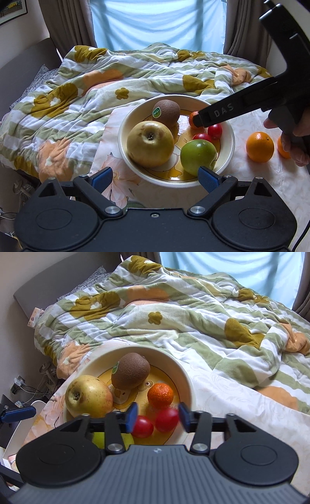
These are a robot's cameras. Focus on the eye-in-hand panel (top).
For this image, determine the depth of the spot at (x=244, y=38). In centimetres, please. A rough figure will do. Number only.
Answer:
91
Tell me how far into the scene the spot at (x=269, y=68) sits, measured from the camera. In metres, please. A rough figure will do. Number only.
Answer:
0.93
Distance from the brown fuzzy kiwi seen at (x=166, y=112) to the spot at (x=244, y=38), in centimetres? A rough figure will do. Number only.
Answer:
133
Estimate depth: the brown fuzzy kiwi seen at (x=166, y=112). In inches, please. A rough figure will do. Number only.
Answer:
10
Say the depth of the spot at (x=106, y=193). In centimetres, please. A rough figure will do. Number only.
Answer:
21
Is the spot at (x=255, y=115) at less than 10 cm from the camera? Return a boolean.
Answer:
false
